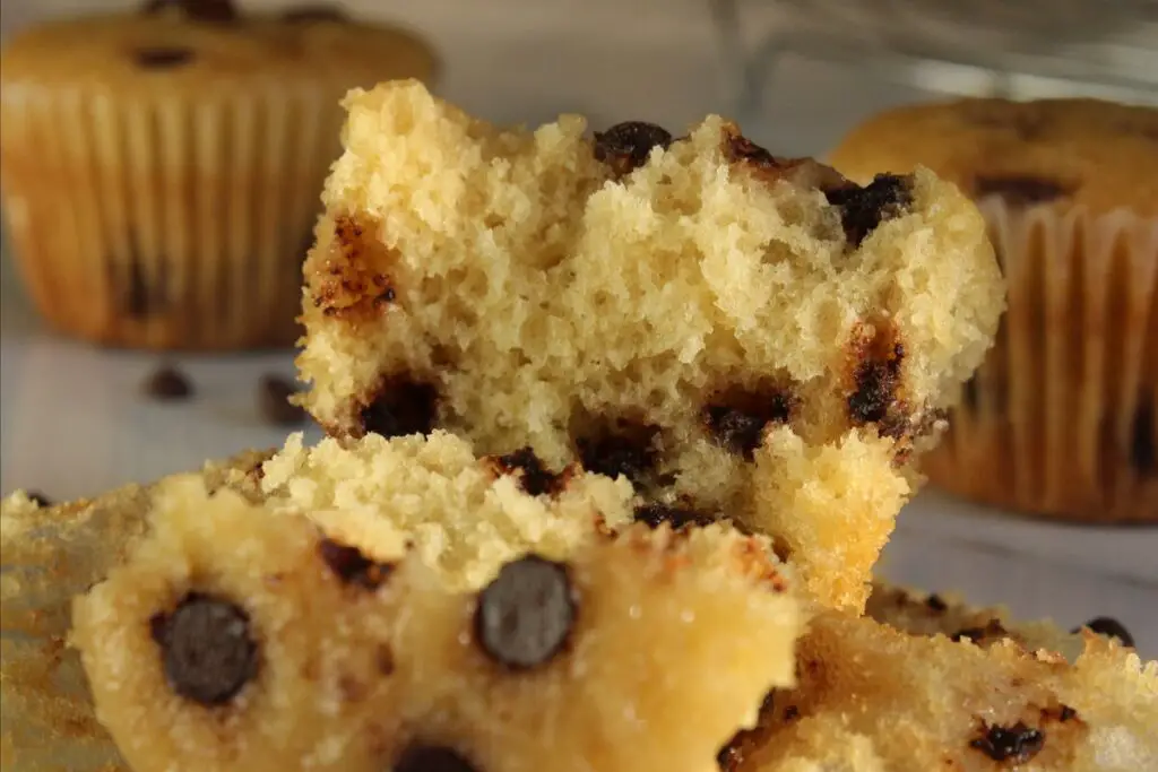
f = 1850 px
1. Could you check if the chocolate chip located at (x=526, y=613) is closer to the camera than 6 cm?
No
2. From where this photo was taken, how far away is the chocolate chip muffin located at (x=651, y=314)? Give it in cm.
17.2 cm
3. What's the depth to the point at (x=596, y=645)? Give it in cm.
13.6 cm
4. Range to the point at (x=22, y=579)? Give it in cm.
15.3 cm
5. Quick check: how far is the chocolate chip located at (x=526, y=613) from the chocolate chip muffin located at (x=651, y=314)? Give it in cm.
4.5 cm
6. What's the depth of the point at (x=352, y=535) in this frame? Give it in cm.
14.1 cm
